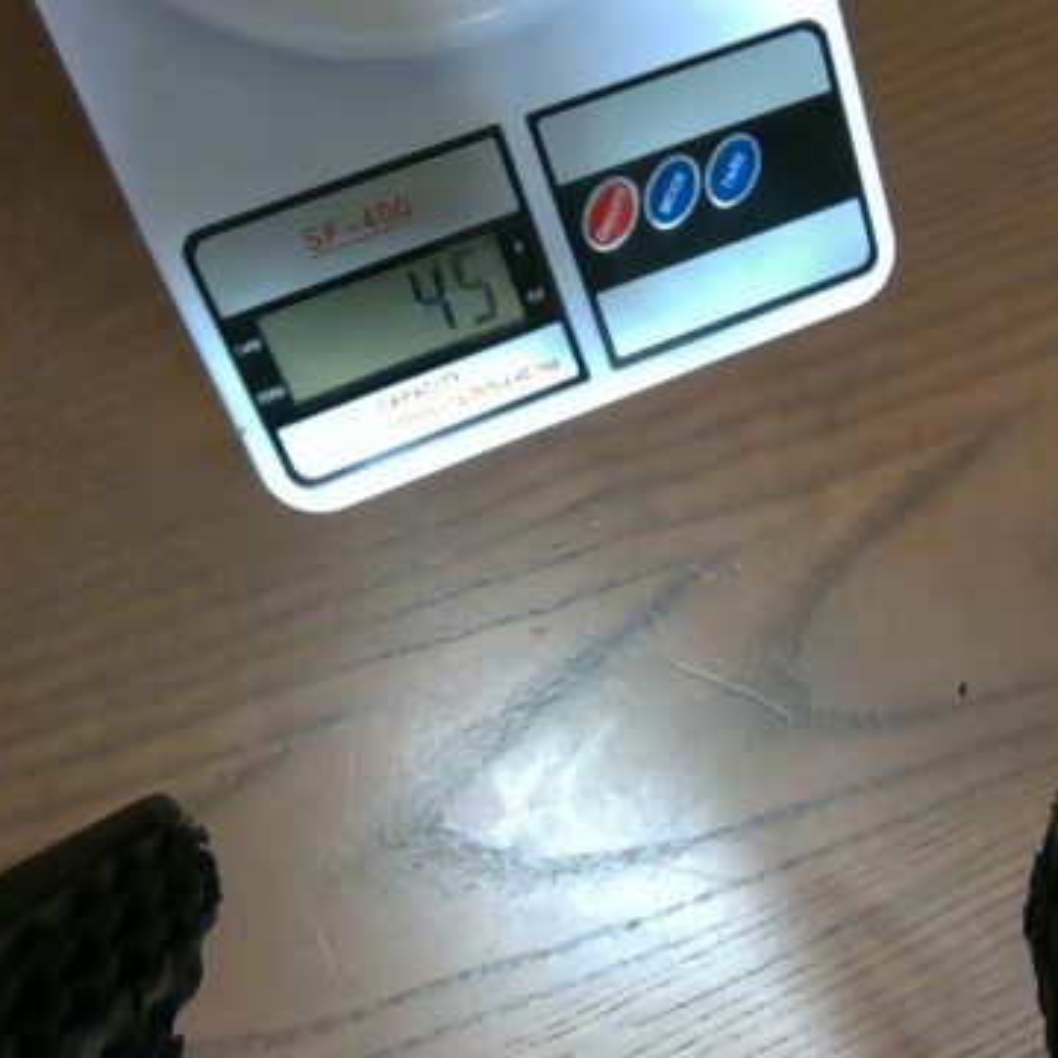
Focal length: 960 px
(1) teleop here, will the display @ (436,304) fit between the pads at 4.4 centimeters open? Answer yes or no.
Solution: yes
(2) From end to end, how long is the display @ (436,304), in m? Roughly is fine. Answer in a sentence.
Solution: The maximum extent of the display @ (436,304) is roughly 0.05 meters.
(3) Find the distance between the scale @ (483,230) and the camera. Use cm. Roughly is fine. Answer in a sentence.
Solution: The estimated depth of the scale @ (483,230) from the camera is 20 centimeters.
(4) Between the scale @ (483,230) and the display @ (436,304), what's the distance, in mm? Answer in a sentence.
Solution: A straight line from the scale @ (483,230) to the display @ (436,304) would be 18 millimeters long.
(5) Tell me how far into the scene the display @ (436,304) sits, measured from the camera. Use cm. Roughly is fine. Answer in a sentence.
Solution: Relative to the camera, the display @ (436,304) sits at a depth of 20 centimeters.
